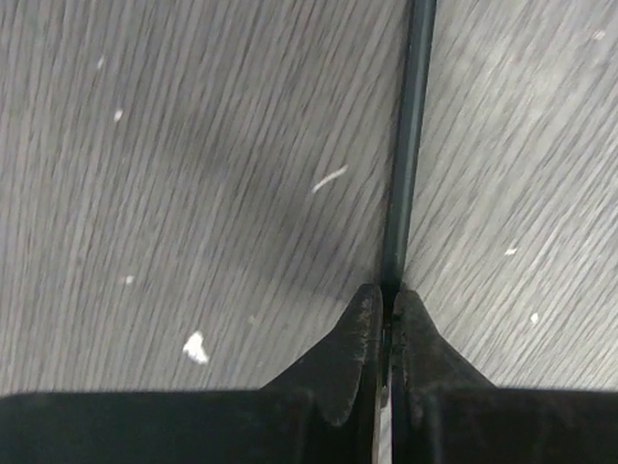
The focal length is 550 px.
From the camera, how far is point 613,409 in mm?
31

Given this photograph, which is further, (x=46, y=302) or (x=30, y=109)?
(x=46, y=302)

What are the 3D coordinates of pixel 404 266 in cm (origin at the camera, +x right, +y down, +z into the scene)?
(2.6, 0.9, 14.6)

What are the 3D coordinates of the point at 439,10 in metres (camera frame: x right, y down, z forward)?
(0.029, -0.048, 0.117)

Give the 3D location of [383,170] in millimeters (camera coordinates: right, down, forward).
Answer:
(19, -15, 134)

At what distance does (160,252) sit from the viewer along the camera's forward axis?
0.15 metres

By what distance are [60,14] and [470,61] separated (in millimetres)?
89

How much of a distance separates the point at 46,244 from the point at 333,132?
0.08 m

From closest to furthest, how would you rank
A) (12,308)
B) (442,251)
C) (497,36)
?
(497,36), (442,251), (12,308)

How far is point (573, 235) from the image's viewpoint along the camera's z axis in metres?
0.14

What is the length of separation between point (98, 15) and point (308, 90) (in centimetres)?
4.7

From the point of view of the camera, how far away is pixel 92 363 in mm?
169

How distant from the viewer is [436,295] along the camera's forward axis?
149 millimetres

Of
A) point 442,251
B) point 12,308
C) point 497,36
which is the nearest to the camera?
point 497,36

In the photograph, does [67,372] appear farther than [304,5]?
Yes

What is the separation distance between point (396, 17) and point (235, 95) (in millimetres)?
40

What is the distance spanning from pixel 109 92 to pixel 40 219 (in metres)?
0.04

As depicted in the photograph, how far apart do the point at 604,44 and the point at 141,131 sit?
0.356 feet

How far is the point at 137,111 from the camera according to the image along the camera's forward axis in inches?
5.29

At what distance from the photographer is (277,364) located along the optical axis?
0.539 ft

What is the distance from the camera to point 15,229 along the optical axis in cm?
15.1

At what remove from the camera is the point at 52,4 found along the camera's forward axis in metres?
0.13

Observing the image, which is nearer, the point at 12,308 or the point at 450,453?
the point at 450,453
